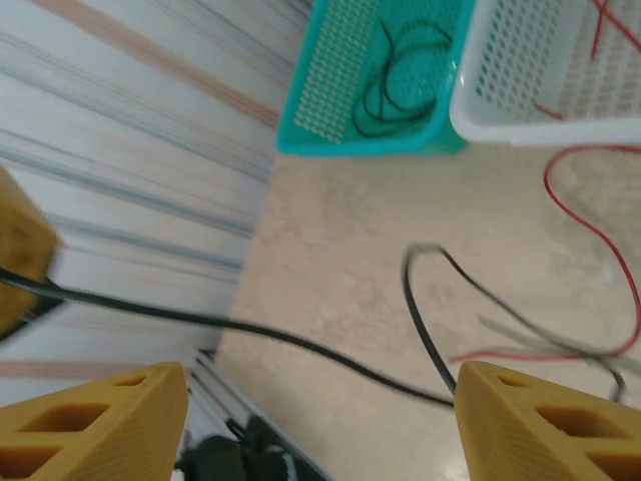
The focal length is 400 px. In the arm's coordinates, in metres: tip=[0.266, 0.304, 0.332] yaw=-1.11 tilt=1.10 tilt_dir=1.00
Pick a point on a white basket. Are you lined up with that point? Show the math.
White basket: pixel (526, 60)
Going straight down, the gripper lands at: (621, 397)
Error right in the picture ≈ 0.009 m (as if seen from straight overhead; perspective puts the point's pixel left of the landing spot)
Error up in the picture ≈ 0.293 m
Picture right, in the arm's axes = (cos(yaw), sin(yaw)) = (cos(-1.11), sin(-1.11)) = (0.445, -0.896)
Picture up, in the arm's axes = (-sin(yaw), cos(yaw)) = (0.896, 0.445)
Move = error right * picture right + error up * picture up = 0.009 * (0.445, -0.896) + 0.293 * (0.896, 0.445) = (0.267, 0.122) m
Target = tip + move = (0.266, 0.304) + (0.267, 0.122) = (0.533, 0.426) m
Length of the move = sqrt(0.267^2 + 0.122^2) = 0.294 m
Lined up (within 0.02 m)? 0.294 >= 0.02, so no
